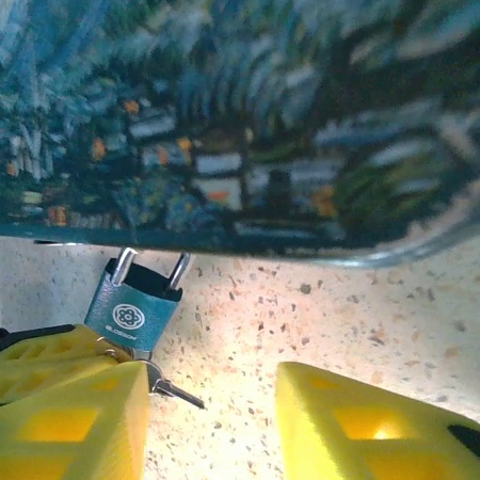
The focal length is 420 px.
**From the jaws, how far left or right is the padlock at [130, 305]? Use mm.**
left 24 millimeters

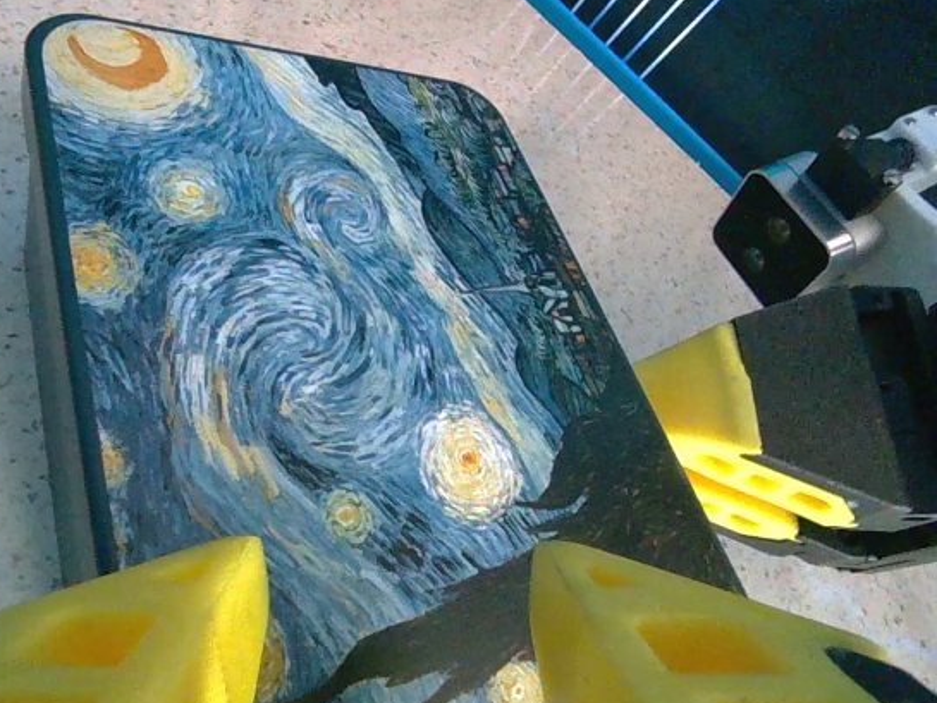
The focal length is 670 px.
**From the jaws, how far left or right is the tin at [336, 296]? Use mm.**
left 13 millimeters

